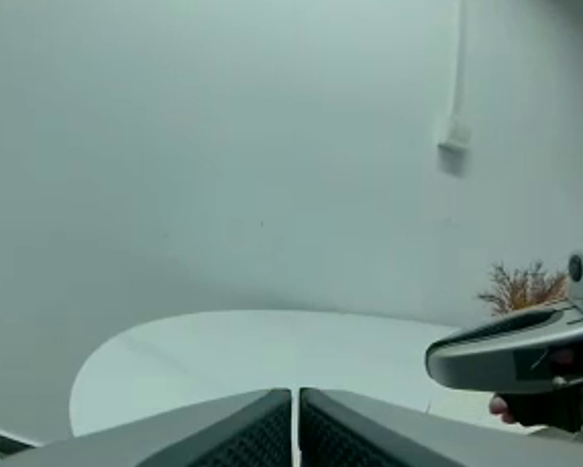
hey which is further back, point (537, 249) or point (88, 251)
Point (537, 249).
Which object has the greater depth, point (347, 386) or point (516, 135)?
Point (516, 135).
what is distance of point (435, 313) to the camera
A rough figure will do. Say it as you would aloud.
Ninety-four centimetres.
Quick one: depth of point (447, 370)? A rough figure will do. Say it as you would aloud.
Seventeen centimetres.
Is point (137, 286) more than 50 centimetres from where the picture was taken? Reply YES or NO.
YES.
